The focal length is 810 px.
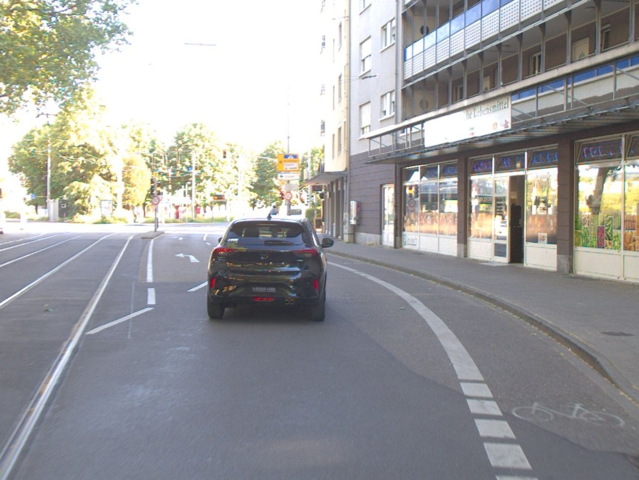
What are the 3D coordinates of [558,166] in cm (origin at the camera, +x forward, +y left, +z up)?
(1996, -581, 171)

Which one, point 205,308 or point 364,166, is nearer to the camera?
point 205,308

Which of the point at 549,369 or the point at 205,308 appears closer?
the point at 549,369

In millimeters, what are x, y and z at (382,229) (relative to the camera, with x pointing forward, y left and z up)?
(34379, -2644, 418)

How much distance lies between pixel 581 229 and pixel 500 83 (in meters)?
5.75

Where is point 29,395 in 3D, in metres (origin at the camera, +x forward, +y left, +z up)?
(6.80, 2.43, -1.24)

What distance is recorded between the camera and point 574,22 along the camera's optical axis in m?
21.8

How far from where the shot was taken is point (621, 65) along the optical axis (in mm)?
17240

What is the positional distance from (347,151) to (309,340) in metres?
30.3

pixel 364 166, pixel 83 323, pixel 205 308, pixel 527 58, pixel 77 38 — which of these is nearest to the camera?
pixel 83 323

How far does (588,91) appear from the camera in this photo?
17.9 meters

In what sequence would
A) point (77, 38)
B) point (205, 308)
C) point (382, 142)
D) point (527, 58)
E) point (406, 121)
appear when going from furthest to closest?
point (77, 38), point (382, 142), point (406, 121), point (527, 58), point (205, 308)

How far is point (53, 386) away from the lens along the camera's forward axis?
23.9 ft

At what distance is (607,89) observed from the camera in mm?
17217

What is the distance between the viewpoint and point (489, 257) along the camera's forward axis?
2393 cm

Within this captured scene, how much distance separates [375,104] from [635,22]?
62.0 feet

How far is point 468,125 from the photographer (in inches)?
859

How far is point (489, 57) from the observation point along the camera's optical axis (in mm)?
26844

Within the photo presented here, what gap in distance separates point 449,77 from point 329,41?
74.5 feet

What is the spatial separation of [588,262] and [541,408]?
1255cm

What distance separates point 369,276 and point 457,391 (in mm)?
13198

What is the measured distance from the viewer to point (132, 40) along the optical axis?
1590 inches

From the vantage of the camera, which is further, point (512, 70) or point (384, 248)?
point (384, 248)
